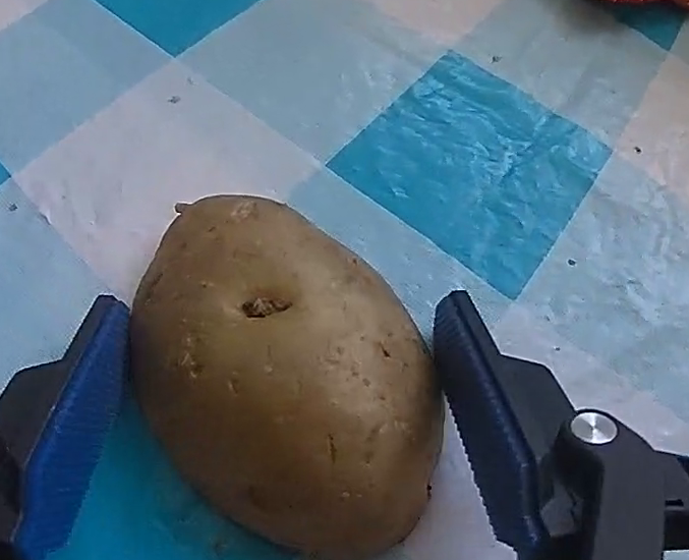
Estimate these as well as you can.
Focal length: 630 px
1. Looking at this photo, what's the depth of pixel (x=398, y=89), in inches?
Approx. 6.4 in
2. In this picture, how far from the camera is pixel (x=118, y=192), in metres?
Approx. 0.143 m
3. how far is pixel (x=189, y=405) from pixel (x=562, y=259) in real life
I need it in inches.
Approx. 3.5 in
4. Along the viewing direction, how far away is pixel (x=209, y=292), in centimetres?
Approx. 11.3 cm
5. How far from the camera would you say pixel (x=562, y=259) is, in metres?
Approx. 0.143 m
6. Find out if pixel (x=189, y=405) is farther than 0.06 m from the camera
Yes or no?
Yes
